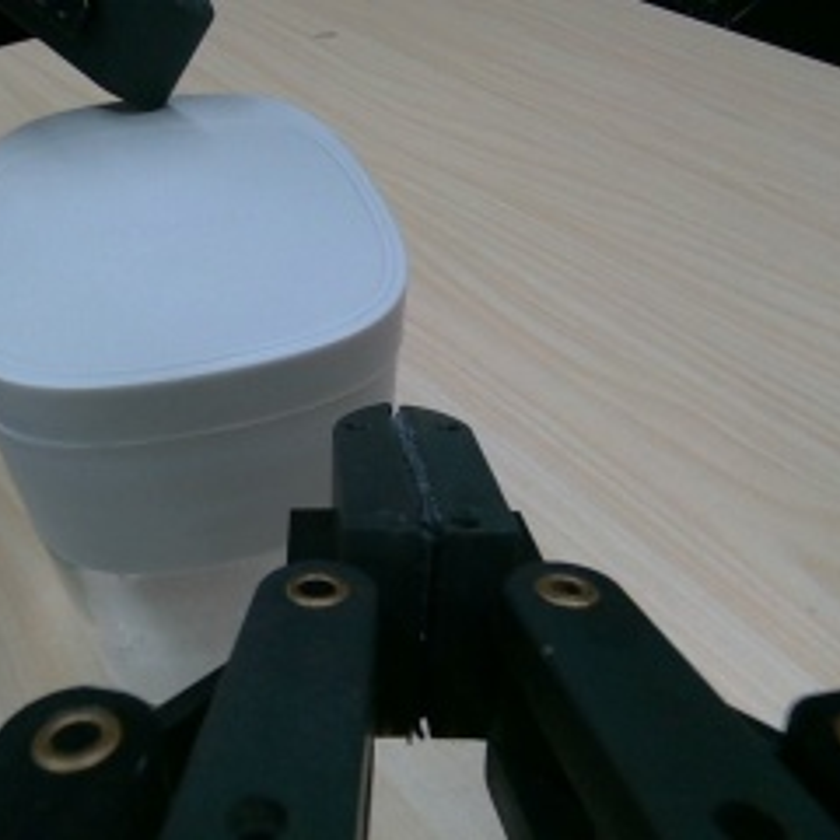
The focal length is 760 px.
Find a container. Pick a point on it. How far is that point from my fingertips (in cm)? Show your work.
Where the fingertips would meet: pixel (387, 463), depth ≈ 11.2 cm
Container: pixel (176, 257), depth ≈ 12.7 cm
Ahead = object depth - fingertip depth = 12.7 - 11.2 = 1.5 cm
Right of the fingertips ≈ -3.4 cm
Down from the fingertips ≈ -3.4 cm
Total distance = √(ahead² + right² + down²) = √(1.5² + (-3.4)² + (-3.4)²) = 5.0 cm
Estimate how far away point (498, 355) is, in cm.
27.8
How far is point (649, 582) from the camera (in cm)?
21.5
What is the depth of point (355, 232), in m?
0.13
